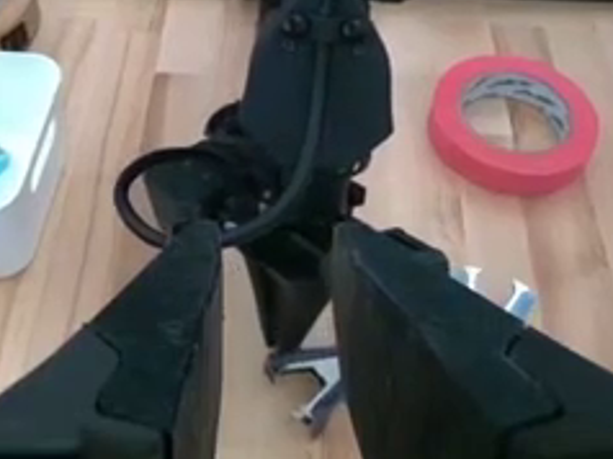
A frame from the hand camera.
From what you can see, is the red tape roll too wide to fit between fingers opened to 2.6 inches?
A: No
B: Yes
B

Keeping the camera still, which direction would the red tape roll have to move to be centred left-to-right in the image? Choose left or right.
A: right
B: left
B

